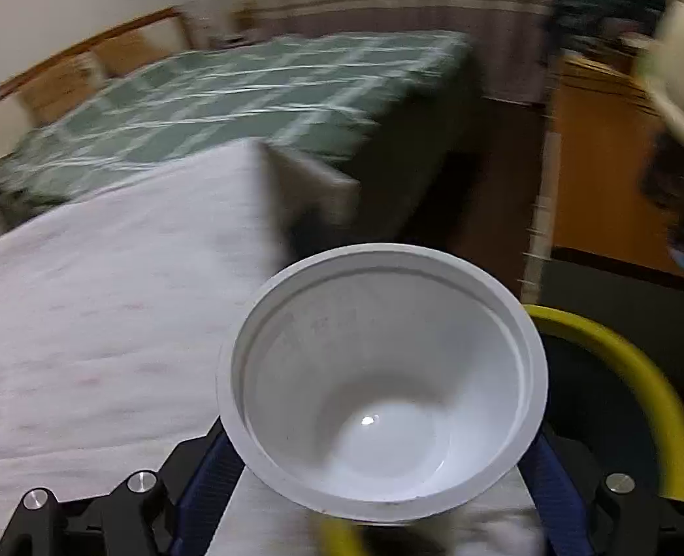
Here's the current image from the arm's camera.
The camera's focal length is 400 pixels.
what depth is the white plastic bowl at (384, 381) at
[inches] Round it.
Roughly 5 inches.
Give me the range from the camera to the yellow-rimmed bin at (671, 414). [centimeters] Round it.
Roughly 18 centimeters.
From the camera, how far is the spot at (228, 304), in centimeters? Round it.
Roughly 25 centimeters.
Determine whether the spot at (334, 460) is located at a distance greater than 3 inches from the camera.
Yes.
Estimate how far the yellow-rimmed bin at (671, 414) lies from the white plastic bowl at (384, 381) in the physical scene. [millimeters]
Roughly 210 millimeters.
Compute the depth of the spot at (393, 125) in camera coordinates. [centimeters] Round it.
Roughly 107 centimeters.
